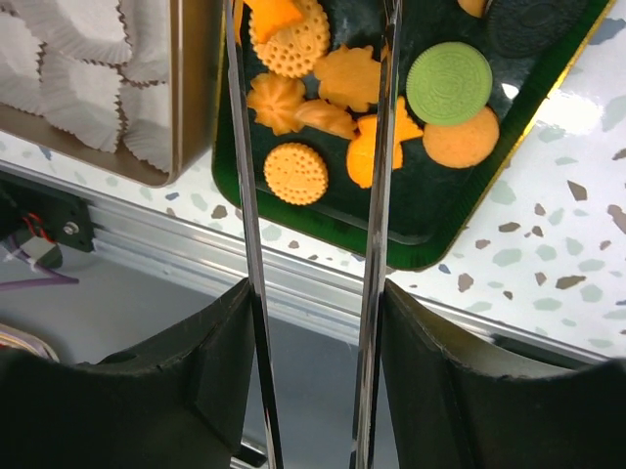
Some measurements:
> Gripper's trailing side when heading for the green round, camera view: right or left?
left
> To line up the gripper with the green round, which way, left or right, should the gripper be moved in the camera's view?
right
